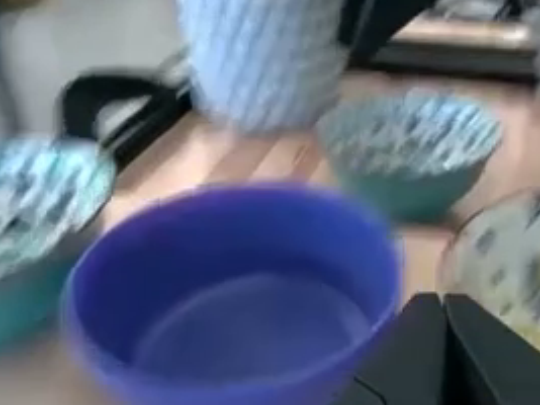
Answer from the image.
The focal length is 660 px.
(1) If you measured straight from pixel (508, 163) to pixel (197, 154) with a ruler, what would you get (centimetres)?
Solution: 24.2 cm
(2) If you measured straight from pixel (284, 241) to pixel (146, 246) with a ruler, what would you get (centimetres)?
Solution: 5.7 cm
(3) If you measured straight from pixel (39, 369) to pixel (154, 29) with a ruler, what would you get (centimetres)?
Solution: 362.4 cm
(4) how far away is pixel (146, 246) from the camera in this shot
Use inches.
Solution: 11.1 in
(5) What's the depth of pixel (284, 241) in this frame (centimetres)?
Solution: 29.3 cm
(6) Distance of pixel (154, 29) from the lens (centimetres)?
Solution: 373.3 cm
